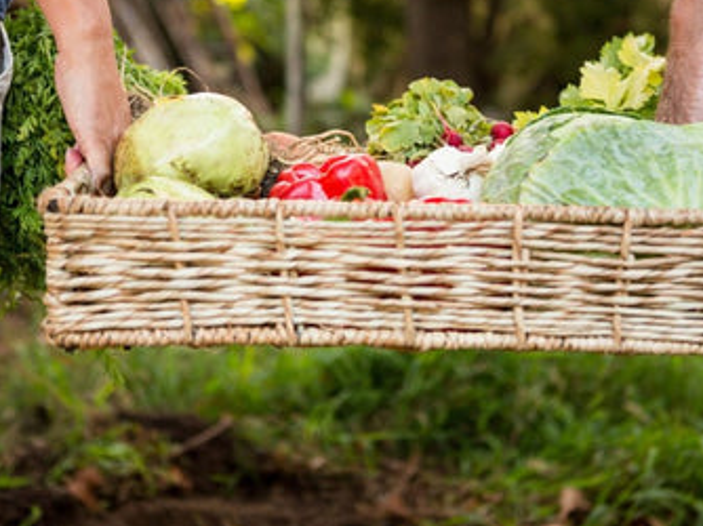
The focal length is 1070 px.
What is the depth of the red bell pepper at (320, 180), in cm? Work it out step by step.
Opposite edges: (267, 194), (387, 195)
True size ≈ 21.9 cm
Size in pixels = √((387 − 267)² + (195 − 194)²) = 120 px
Depth = focal length × true size / size in pixels = 1070 × 21.9 / 120 = 195.3 cm
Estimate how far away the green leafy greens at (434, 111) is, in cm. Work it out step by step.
Opposite edges: (368, 151), (489, 119)
True size ≈ 27.2 cm
Size in pixels = √((489 − 368)² + (151 − 119)²) = 125 px
Depth = focal length × true size / size in pixels = 1070 × 27.2 / 125 = 232.8 cm
